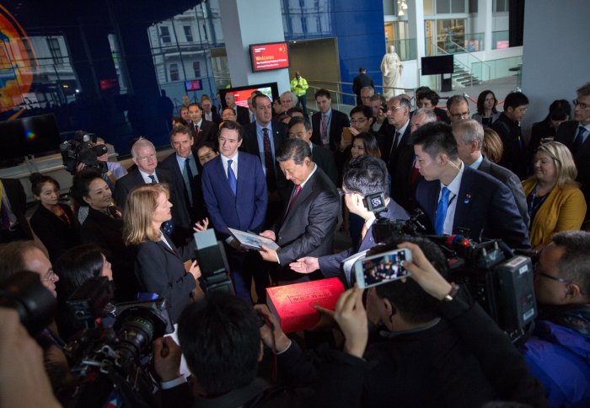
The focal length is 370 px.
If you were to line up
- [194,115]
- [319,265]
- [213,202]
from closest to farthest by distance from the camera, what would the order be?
[319,265]
[213,202]
[194,115]

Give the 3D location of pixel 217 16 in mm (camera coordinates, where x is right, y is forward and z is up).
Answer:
(-2432, 11812, 5914)

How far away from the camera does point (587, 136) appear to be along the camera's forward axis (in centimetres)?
320

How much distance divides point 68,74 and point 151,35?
257 centimetres

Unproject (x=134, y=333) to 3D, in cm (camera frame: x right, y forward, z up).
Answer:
(-59, 137, -47)

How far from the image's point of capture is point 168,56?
11219mm

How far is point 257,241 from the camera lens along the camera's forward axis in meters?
2.65

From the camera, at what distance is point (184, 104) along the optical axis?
10.8 metres

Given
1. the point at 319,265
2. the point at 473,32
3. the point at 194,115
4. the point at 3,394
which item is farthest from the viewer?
the point at 473,32

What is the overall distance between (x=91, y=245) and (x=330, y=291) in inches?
53.3

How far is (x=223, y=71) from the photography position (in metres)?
15.4

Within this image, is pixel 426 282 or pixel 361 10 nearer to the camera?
pixel 426 282

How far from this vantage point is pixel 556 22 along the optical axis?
432 cm

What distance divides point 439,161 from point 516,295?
1.19 meters

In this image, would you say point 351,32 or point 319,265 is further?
point 351,32

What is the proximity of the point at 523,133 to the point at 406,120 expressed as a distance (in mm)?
2056

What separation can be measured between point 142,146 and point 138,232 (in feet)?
4.73

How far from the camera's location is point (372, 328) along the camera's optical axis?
161 centimetres

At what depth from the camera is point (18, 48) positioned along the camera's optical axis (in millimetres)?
9094

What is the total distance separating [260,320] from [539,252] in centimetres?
126

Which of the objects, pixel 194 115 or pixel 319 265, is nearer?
pixel 319 265

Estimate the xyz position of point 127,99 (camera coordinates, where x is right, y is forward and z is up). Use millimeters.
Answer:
(-4763, 10664, 2964)

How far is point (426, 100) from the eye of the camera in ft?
16.5
